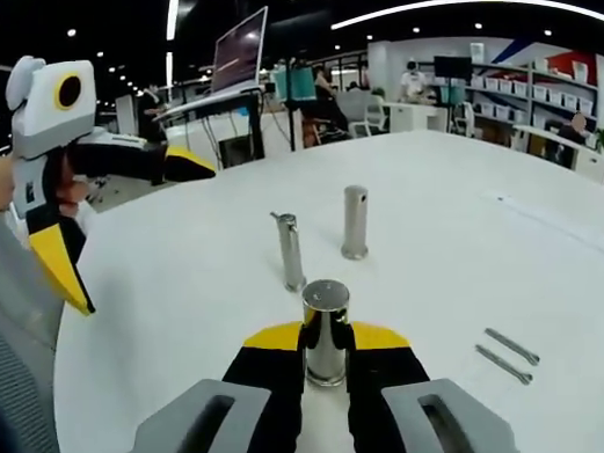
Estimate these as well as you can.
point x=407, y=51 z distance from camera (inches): 167.2
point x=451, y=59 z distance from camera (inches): 101.4
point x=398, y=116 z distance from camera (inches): 121.1
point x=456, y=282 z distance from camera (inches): 6.9
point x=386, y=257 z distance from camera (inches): 8.5
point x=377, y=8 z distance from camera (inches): 118.5
